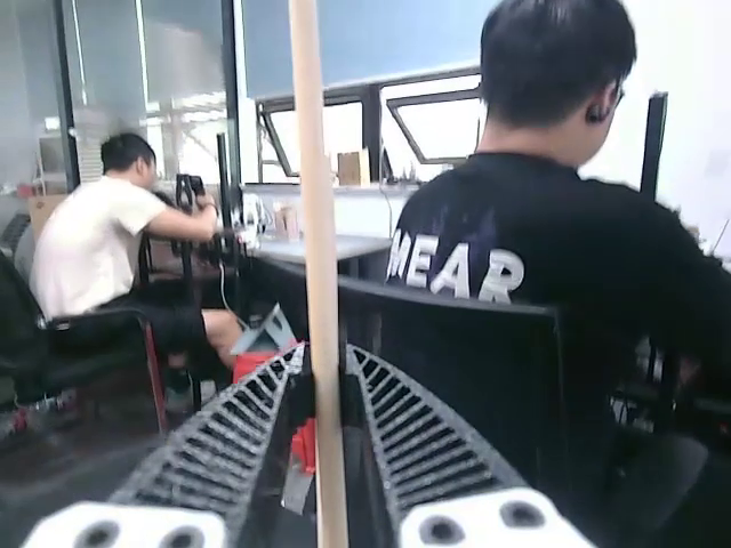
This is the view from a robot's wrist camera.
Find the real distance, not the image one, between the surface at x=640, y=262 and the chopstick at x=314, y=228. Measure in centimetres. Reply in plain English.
distance from the surface at x=640, y=262 to the chopstick at x=314, y=228 is roughly 51.8 centimetres
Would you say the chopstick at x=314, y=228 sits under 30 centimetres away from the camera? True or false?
true
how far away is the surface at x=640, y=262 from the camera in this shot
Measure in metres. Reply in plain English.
From the lens, the surface at x=640, y=262 is about 0.554 metres away.
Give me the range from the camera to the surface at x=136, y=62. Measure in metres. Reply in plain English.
In this image, the depth of the surface at x=136, y=62 is roughly 3.208 metres.
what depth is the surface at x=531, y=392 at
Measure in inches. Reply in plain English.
Looking through the camera, the surface at x=531, y=392 is about 22.2 inches away.
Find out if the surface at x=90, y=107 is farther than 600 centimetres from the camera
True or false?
false
